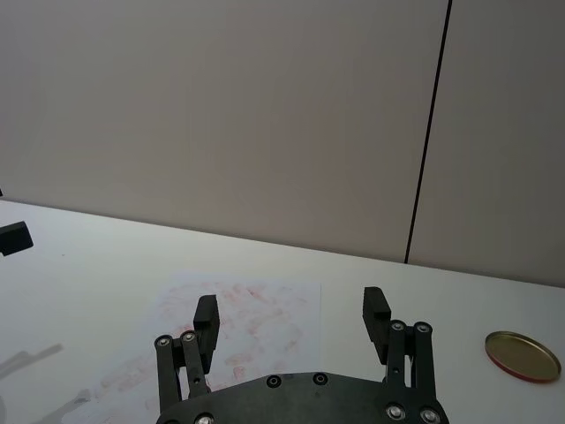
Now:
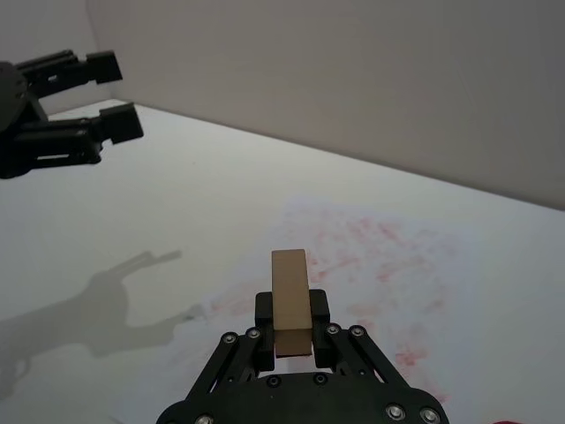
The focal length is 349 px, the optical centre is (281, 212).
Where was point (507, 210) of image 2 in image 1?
[340, 262]
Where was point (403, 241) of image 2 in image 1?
[266, 299]
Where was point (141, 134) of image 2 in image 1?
[31, 245]
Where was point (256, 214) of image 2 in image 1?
[137, 295]
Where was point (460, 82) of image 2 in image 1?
[293, 172]
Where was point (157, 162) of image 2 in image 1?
[25, 258]
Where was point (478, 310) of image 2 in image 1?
[323, 341]
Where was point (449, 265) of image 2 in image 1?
[302, 311]
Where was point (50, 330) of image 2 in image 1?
out of view
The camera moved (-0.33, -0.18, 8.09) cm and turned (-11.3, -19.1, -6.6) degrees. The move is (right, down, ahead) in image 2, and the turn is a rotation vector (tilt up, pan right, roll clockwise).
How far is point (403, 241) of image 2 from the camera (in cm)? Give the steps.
Match in image 1: (266, 299)
Lens distortion: small
With the camera's turn undone = (266, 299) rotated by (11.3, 19.1, 6.6) degrees = (378, 234)
Disparity in x = 378 − 403 = -25 px
Pixels from centre = 378 − 281 = 97 px
Depth = (focal length × move right − pixels from centre × move ahead) ÷ disparity = (349 × (-0.33) − 97 × 8.09) ÷ (-25) = (-115.17 − 784.73) ÷ (-25) = -899.9 ÷ (-25) = 36.0 cm
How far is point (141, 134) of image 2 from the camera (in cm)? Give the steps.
Match in image 1: (31, 245)
Lens distortion: small
With the camera's turn undone = (31, 245) rotated by (11.3, 19.1, 6.6) degrees = (178, 157)
Disparity in x = 178 − 141 = 37 px
Pixels from centre = 178 − 281 = -103 px
Depth = (focal length × move right − pixels from centre × move ahead) ÷ disparity = (349 × (-0.33) − (-103) × 8.09) ÷ 37 = (-115.17 − (-833.27)) ÷ 37 = 718.1 ÷ 37 = 19.4 cm
